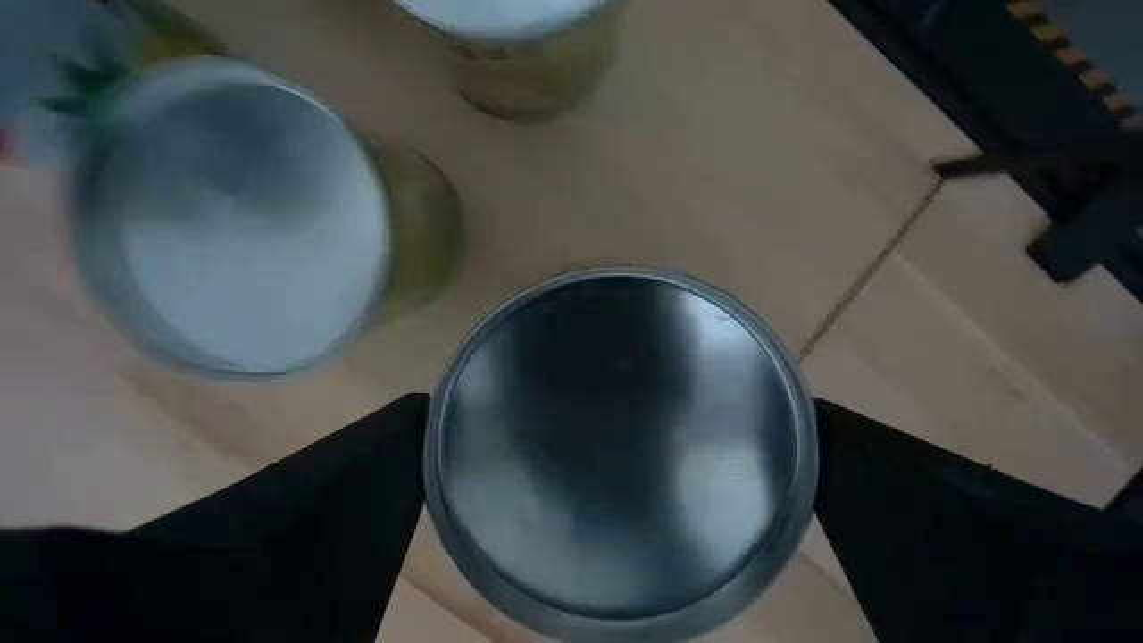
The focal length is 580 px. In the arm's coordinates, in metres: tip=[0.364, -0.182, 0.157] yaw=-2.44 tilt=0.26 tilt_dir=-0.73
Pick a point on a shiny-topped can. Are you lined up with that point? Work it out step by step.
Shiny-topped can: at (620, 443)
Going straight down, the gripper lands at: (628, 427)
Offset right in the image ≈ -0.001 m
Offset up in the image ≈ 0.002 m
Image right, in the arm's axes = (cos(yaw), sin(yaw)) = (cos(-2.44), sin(-2.44)) = (-0.764, -0.645)
Image up, in the arm's axes = (-sin(yaw), cos(yaw)) = (0.645, -0.764)
Move = offset right · image right + offset up · image up = -0.001 · (-0.764, -0.645) + 0.002 · (0.645, -0.764) = (0.002, -0.001) m
New position = tip + move = (0.364, -0.182) + (0.002, -0.001) = (0.366, -0.183) m
Length of the move = √(0.002² + (-0.001)²) = 0.002 m
Lined up (within 0.02 m)? 0.002 < 0.02, so yes
